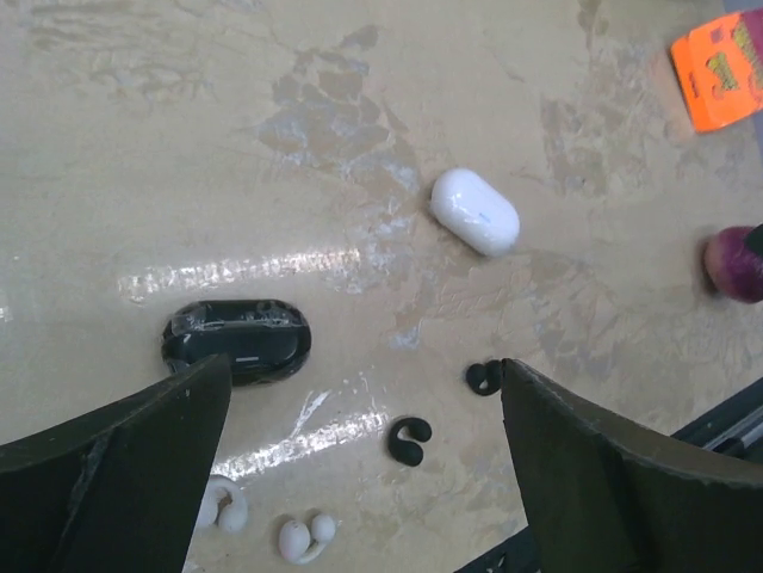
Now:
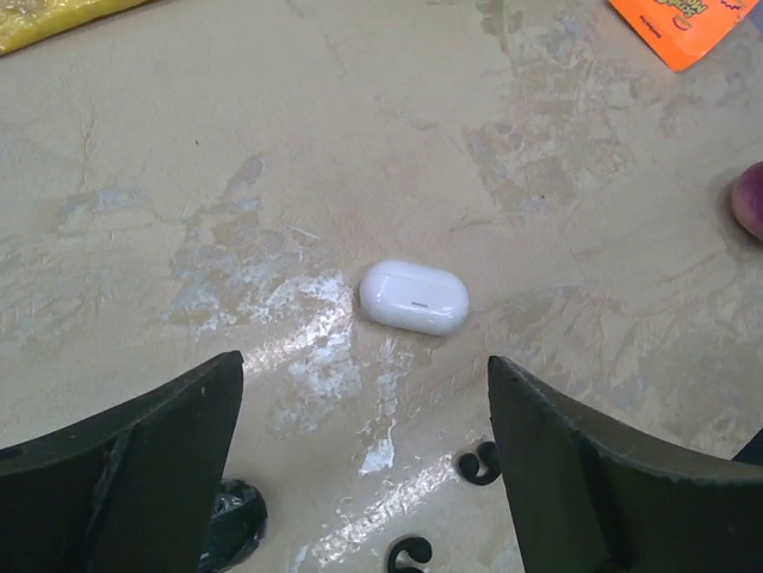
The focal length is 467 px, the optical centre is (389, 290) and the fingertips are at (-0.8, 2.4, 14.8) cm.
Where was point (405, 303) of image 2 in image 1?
[473, 211]
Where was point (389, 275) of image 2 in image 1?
[468, 181]
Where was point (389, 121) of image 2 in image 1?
[488, 56]
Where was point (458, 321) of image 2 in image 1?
[505, 245]
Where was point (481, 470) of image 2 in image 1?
[483, 384]
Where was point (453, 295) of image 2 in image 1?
[511, 222]
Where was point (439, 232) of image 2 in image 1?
[501, 170]
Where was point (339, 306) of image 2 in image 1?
[408, 194]
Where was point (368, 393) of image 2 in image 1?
[412, 280]
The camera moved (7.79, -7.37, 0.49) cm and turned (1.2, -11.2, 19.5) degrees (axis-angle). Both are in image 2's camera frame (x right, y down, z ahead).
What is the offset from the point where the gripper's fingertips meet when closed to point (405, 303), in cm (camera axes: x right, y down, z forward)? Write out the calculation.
Same point in image 1: (473, 211)
Lens distortion: small
With the camera's turn undone = (473, 211) rotated by (-1.2, 11.2, -19.5) degrees = (538, 177)
Disparity in x = 538 - 405 = 133 px
Pixels from centre = 538 - 389 = 149 px
Depth = (focal length * move right - pixels from centre * move ahead) / disparity = (467 * 7.79 - 149 * 0.49) / 133 = (3637.93 - 73.01) / 133 = 3564.92 / 133 = 26.8 cm
Right of the camera = (x - centre x) * depth / focal length = (405 - 389) * 26.8 / 467 = 0.9 cm
Down from the camera = (y - centre y) * depth / focal length = (303 - 290) * 26.8 / 467 = 0.7 cm
Offset = (right, down, depth) - fingertips = (0.9, 0.7, 26.8) - (-0.8, 2.4, 14.8) = (1.7, -1.7, 12.0) cm
Would the fingertips close on that exact spot? no
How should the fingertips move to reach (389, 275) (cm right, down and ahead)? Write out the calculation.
Same point in image 1: (468, 181)
Lens distortion: small
With the camera's turn undone = (468, 181) rotated by (-1.2, 11.2, -19.5) degrees = (522, 150)
Disparity in x = 522 - 389 = 133 px
Pixels from centre = 522 - 389 = 133 px
Depth = (focal length * move right - pixels from centre * move ahead) / disparity = (467 * 7.79 - 133 * 0.49) / 133 = (3637.93 - 65.17) / 133 = 3572.76 / 133 = 26.9 cm
Right of the camera = (x - centre x) * depth / focal length = (389 - 389) * 26.9 / 467 = 0.0 cm
Down from the camera = (y - centre y) * depth / focal length = (275 - 290) * 26.9 / 467 = -0.9 cm
Offset = (right, down, depth) - fingertips = (0.0, -0.9, 26.9) - (-0.8, 2.4, 14.8) = (0.8, -3.3, 12.1) cm
Would the fingertips close on that exact spot? no
